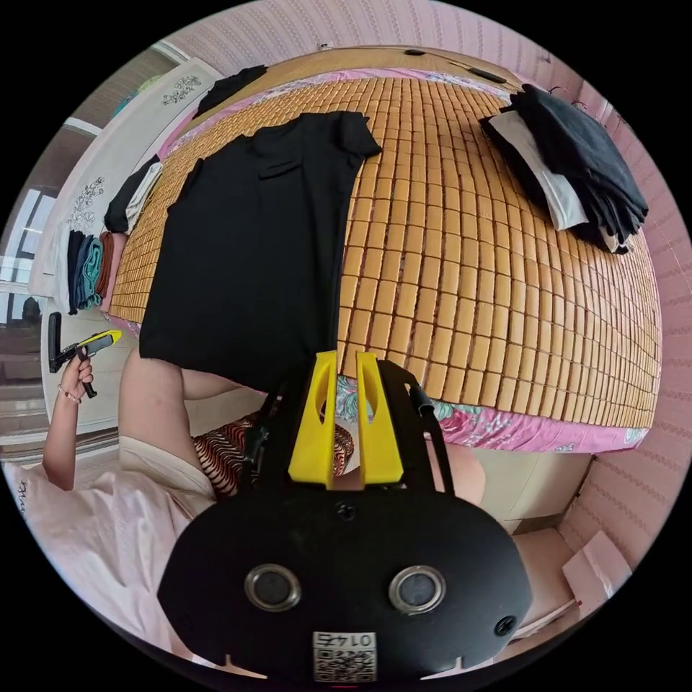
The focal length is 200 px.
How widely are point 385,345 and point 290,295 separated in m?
0.13

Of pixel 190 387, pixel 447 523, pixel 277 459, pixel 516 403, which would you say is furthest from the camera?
pixel 190 387

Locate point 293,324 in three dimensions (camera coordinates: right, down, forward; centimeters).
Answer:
(-6.5, -3.4, 23.6)

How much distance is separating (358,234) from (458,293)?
138 millimetres

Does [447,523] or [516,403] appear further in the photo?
[516,403]

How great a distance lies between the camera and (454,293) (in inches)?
7.91

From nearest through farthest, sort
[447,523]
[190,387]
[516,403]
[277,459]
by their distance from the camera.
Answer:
[447,523], [277,459], [516,403], [190,387]

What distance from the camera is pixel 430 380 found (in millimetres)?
207

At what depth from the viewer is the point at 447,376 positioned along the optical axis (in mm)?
203

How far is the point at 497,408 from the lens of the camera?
18.9 cm

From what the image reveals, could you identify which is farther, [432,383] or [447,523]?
[432,383]

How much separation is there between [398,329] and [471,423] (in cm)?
14.0

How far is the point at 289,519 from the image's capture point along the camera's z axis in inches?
1.62

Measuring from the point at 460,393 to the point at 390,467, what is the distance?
17.9 centimetres

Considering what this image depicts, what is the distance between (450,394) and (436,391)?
17 millimetres

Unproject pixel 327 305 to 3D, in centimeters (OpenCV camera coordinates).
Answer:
(-2.2, -5.3, 22.4)

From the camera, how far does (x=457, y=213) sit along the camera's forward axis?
196 mm

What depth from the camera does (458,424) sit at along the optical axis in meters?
0.21

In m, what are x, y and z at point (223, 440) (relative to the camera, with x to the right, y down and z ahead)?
(-0.289, 0.204, 0.395)

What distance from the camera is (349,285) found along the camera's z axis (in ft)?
0.74

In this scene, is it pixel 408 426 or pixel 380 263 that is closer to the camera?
pixel 408 426

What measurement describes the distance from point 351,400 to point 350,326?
0.08 meters

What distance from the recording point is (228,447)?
38.5cm
